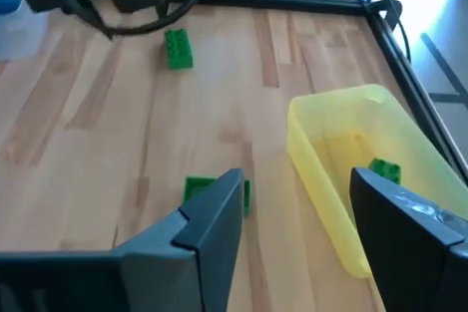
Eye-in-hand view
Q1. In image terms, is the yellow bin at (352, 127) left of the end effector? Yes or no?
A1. no

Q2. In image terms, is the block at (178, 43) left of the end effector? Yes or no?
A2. yes

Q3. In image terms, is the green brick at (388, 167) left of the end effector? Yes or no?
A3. no

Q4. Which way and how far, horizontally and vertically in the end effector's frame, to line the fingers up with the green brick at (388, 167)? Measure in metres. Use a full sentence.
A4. In the end effector's frame, pointing the fingers straight at the green brick at (388, 167) calls for a shift of 0.116 metres right and 0.110 metres down.

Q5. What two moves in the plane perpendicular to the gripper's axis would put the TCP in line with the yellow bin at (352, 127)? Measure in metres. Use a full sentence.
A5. To line the gripper up with the yellow bin at (352, 127) in its own frame, it should move 0.087 metres right and 0.084 metres down.

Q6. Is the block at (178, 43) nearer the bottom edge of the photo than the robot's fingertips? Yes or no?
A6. No.

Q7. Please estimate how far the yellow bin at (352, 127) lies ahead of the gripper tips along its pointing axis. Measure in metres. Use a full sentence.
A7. In the gripper's forward direction, the gap from the tips to the yellow bin at (352, 127) measures 0.289 metres.

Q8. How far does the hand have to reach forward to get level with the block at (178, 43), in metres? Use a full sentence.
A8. Depth-wise, along the approach, the block at (178, 43) lies in front of the fingers by 0.369 metres.

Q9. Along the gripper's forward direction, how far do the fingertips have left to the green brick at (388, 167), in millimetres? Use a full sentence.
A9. Projected onto the approach axis, the distance from the fingertips to the green brick at (388, 167) comes to 228 millimetres.

